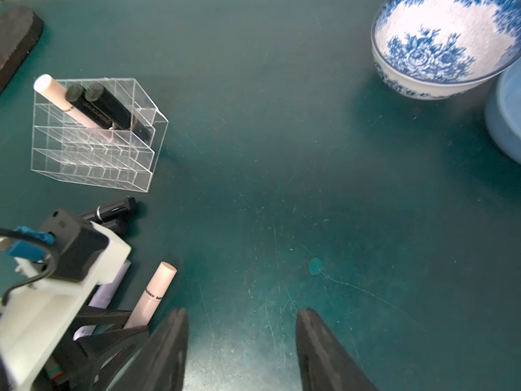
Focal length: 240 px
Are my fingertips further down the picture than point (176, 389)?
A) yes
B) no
B
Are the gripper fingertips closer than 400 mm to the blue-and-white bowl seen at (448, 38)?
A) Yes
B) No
A
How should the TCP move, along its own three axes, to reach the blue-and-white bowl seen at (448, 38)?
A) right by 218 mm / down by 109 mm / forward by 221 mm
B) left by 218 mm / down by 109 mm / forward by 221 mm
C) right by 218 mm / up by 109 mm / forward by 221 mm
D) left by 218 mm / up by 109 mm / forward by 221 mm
C
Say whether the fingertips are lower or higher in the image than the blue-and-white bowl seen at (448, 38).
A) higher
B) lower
B
